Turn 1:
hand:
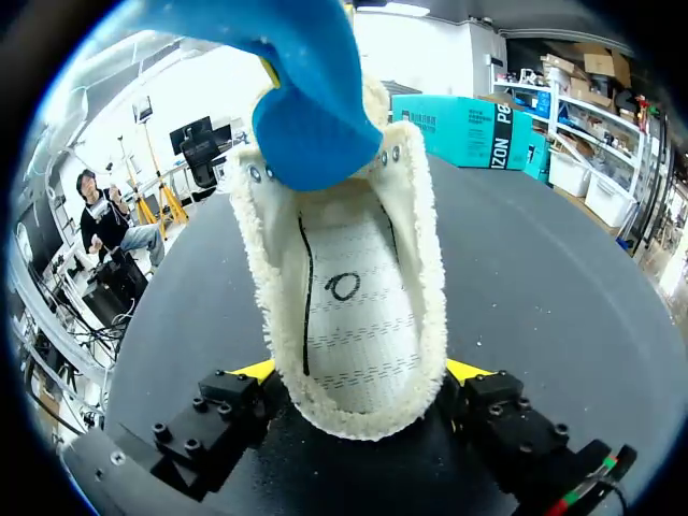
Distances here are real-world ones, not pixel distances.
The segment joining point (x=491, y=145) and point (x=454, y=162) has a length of 0.098 m.
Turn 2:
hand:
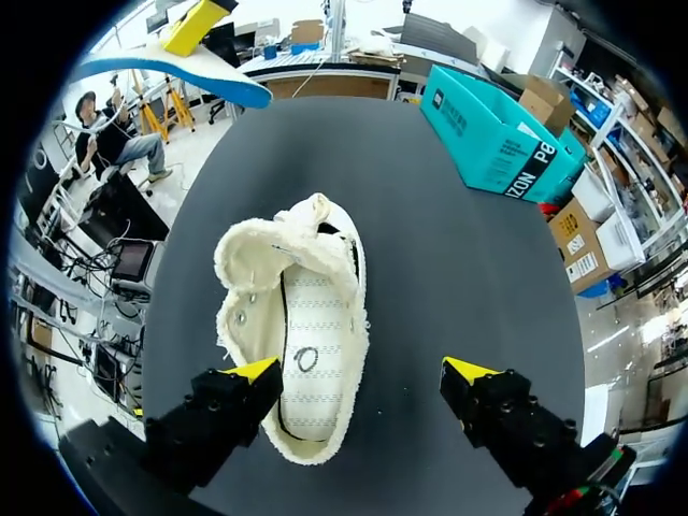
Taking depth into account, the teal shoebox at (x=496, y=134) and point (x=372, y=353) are 0.345 m apart.
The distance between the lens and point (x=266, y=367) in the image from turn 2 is 0.083 m.
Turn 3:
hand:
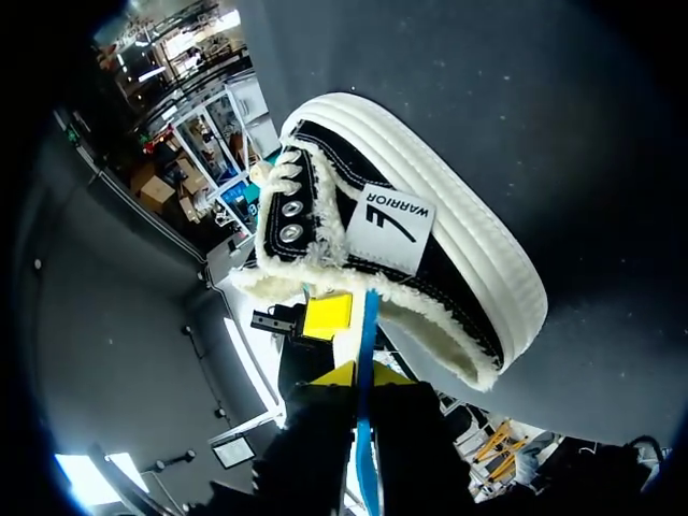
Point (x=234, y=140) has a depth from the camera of 2.054 m.
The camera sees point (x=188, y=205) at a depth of 2.061 m.
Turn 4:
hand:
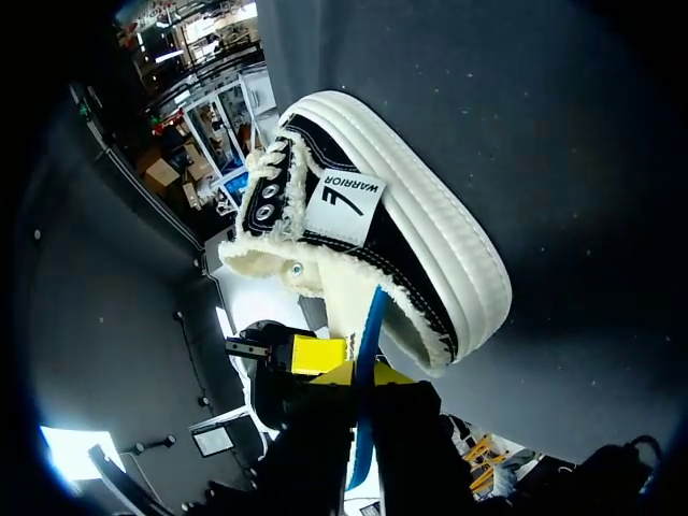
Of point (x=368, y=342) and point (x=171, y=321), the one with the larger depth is point (x=171, y=321).
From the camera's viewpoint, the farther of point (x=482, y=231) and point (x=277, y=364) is point (x=277, y=364).
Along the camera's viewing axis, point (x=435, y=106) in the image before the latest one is 0.083 m out.
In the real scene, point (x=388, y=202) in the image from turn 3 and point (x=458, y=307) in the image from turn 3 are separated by 0.056 m, point to point.
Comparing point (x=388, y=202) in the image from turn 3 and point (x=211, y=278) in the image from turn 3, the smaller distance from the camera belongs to point (x=388, y=202) in the image from turn 3.
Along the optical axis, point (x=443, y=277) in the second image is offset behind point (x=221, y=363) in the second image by 0.069 m.
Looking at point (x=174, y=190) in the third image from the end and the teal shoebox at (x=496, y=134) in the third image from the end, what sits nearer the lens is the teal shoebox at (x=496, y=134) in the third image from the end.
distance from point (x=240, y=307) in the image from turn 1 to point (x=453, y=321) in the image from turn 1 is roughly 0.150 m
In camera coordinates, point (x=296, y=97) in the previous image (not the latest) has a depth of 0.216 m.
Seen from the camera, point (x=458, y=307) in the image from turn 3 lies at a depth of 0.090 m.
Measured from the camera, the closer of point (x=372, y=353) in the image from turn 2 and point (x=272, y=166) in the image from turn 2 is point (x=372, y=353) in the image from turn 2.
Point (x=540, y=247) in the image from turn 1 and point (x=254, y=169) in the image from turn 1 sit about 0.260 m from each other.
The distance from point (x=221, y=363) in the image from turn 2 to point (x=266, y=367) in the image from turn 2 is 0.168 m.
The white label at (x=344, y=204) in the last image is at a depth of 0.100 m.
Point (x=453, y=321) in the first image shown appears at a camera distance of 0.132 m.
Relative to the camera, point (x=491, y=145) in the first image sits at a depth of 0.343 m.
